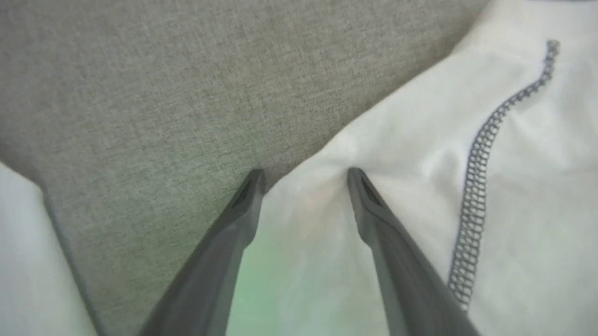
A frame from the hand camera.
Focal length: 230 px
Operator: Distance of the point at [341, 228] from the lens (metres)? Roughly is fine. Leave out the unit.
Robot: 0.11
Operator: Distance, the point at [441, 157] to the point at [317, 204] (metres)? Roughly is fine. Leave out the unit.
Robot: 0.06
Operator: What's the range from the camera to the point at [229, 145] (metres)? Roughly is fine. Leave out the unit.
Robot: 0.10
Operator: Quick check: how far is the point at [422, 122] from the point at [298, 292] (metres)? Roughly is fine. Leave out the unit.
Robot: 0.10
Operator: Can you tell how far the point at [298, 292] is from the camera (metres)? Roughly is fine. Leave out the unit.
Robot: 0.11
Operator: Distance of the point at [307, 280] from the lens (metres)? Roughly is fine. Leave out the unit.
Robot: 0.11
